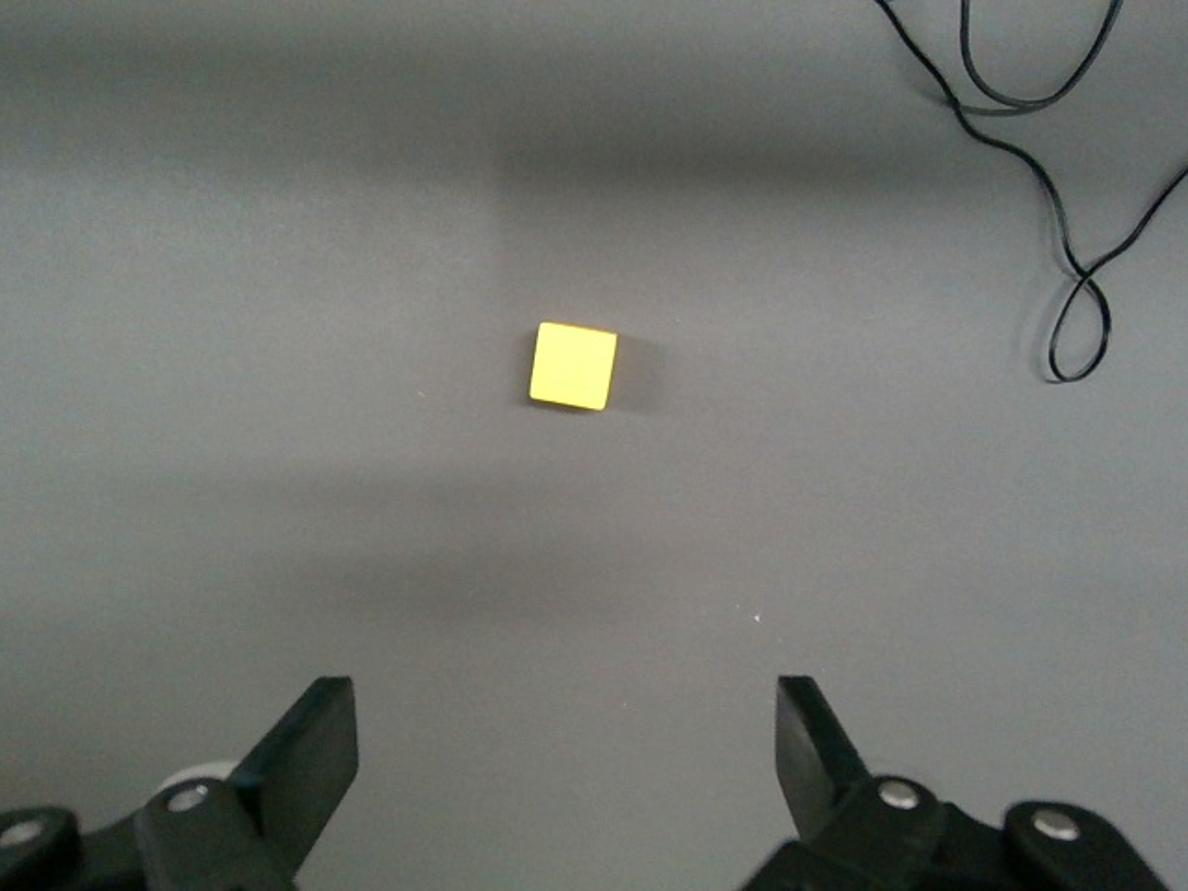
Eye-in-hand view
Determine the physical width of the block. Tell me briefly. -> Side to side, the width of the block is about 5 cm.
